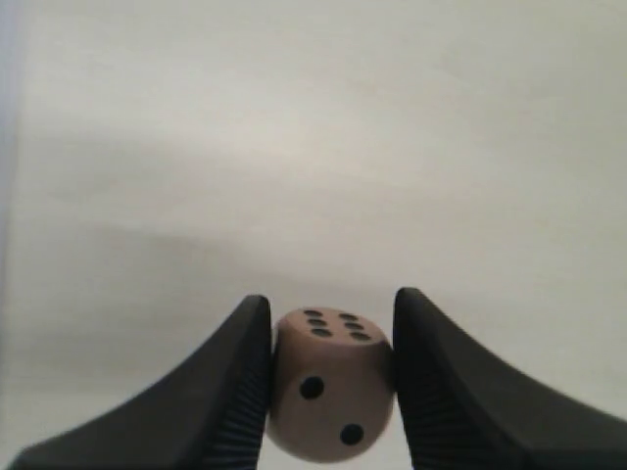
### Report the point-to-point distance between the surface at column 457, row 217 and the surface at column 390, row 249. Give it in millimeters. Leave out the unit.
41

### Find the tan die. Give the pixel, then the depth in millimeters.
column 331, row 382, 103 millimeters

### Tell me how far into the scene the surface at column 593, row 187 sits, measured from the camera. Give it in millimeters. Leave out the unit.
281

